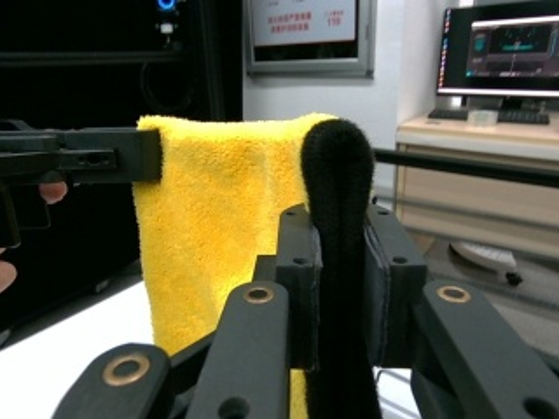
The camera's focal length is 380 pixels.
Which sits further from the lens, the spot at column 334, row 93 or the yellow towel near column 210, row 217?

The spot at column 334, row 93.

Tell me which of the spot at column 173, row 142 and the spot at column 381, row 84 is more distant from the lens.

The spot at column 381, row 84.

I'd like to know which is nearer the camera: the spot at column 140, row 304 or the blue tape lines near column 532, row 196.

Not found.

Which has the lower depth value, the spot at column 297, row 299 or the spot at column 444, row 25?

The spot at column 297, row 299.

